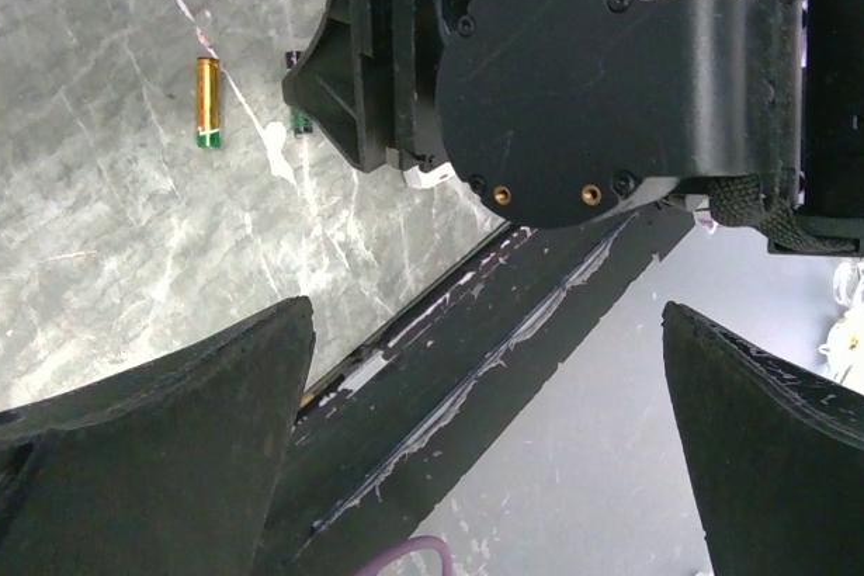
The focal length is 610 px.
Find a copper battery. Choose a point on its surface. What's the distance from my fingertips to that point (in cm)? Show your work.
Where the fingertips would meet: at (485, 314), depth ≈ 14.9 cm
Copper battery: at (207, 63), depth ≈ 28.7 cm
Ahead = object depth - fingertip depth = 28.7 - 14.9 = 13.8 cm
Right of the fingertips ≈ -13.8 cm
Down from the fingertips ≈ -10.3 cm
Total distance = √(ahead² + right² + down²) = √(13.8² + (-13.8)² + (-10.3)²) = 22.1 cm
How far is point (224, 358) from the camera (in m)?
0.102
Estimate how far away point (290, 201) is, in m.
0.327
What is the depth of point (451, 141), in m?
0.141
